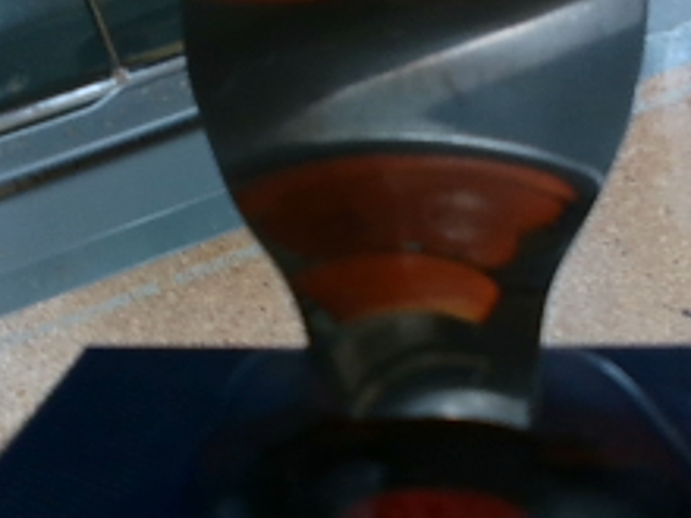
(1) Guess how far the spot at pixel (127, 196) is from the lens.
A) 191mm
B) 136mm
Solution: A) 191mm
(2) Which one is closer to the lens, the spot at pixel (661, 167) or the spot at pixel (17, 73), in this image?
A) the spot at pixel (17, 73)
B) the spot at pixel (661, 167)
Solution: A) the spot at pixel (17, 73)
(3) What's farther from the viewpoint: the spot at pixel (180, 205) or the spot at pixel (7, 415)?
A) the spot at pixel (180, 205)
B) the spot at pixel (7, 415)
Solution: B) the spot at pixel (7, 415)
